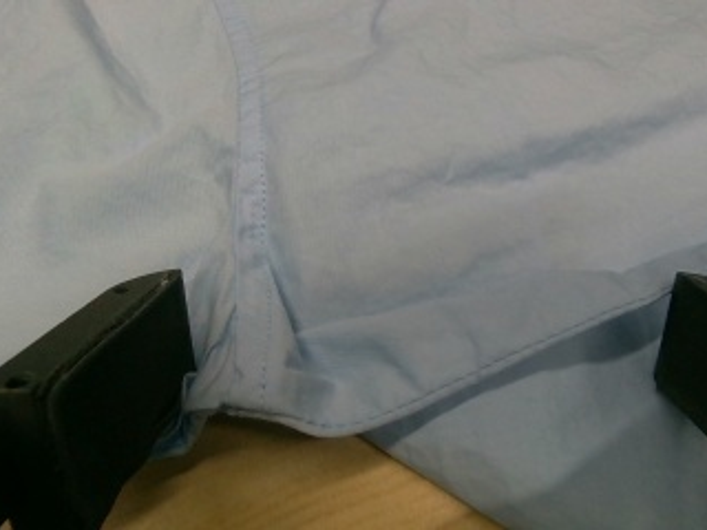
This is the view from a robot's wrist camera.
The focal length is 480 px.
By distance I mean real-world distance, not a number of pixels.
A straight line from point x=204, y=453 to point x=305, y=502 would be 0.022m long.
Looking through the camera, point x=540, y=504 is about 0.083m away.
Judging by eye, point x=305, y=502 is 0.090m from the camera.
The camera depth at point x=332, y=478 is 0.091m.
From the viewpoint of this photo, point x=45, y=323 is 0.103m away.
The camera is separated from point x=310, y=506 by 0.090m.
